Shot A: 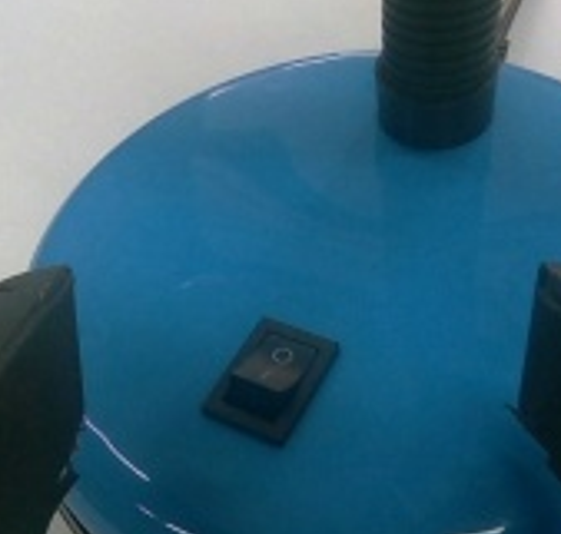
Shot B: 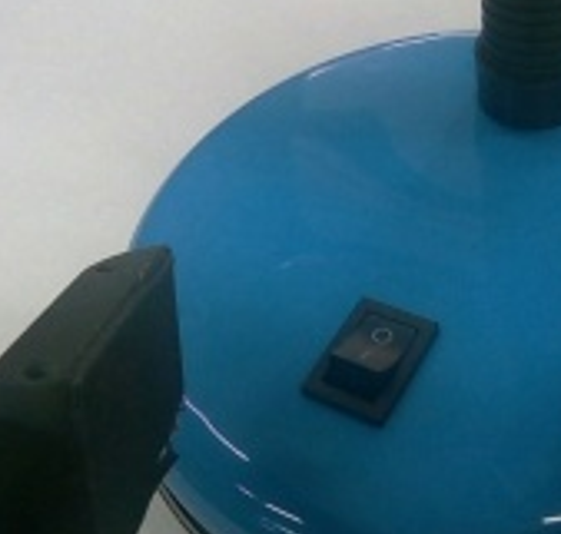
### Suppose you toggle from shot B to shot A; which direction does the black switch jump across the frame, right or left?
left

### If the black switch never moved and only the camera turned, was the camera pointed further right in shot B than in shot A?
no

